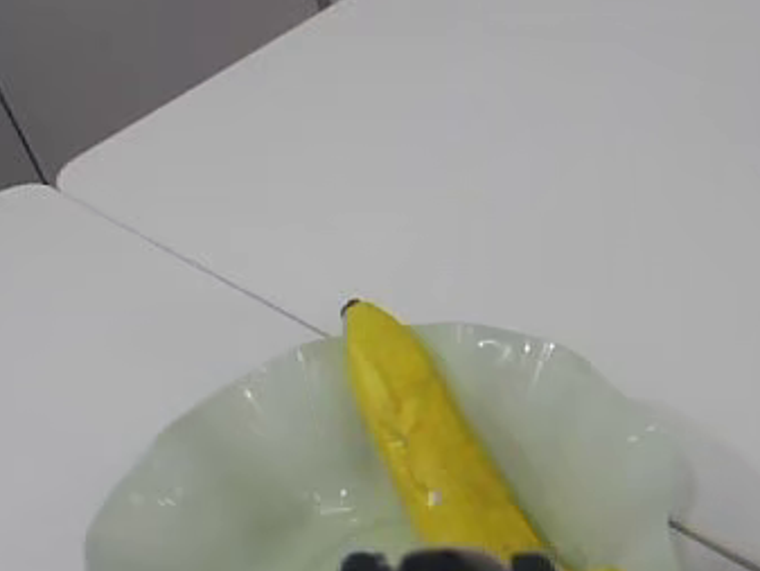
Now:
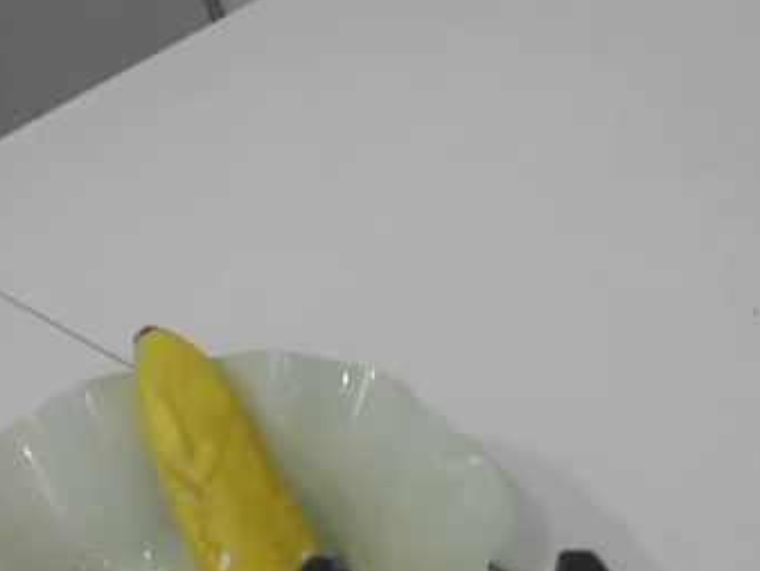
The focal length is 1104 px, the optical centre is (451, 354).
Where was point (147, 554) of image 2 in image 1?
[344, 491]
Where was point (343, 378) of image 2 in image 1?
[525, 348]
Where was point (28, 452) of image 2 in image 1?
[254, 402]
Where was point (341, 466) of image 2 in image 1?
[519, 422]
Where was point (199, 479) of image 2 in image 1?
[405, 431]
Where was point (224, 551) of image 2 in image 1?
[430, 491]
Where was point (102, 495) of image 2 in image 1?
[312, 439]
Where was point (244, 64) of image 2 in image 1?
[378, 42]
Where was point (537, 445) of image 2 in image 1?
[679, 408]
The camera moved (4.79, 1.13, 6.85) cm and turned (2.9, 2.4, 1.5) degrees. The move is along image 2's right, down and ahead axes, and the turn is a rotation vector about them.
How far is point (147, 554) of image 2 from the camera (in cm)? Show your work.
In image 1: (344, 491)
Lens distortion: small
Corrected for the turn = (344, 491) rotated by (-2.9, -2.4, -1.5) degrees = (301, 552)
Shift in x = 301 - 147 = 154 px
Pixels from centre = 301 - 451 = -150 px
Depth = (focal length × move right - pixels from centre × move ahead) / shift = (1104 × 4.79 - (-150) × 6.85) / 154 = (5288.16 - (-1027.5)) / 154 = 6315.66 / 154 = 41.0 cm
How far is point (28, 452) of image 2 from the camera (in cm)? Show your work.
In image 1: (254, 402)
Lens distortion: small
Corrected for the turn = (254, 402) rotated by (-2.9, -2.4, -1.5) degrees = (207, 465)
Shift in x = 207 - 28 = 179 px
Pixels from centre = 207 - 451 = -244 px
Depth = (focal length × move right - pixels from centre × move ahead) / shift = (1104 × 4.79 - (-244) × 6.85) / 179 = (5288.16 - (-1671.4)) / 179 = 6959.56 / 179 = 38.9 cm
